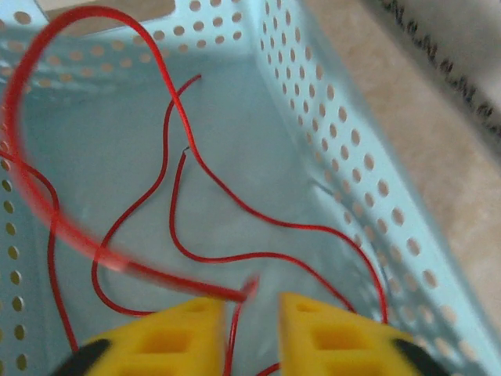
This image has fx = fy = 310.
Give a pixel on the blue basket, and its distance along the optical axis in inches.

329,125, 7.1 inches

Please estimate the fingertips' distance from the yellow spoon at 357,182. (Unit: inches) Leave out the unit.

yellow spoon not found

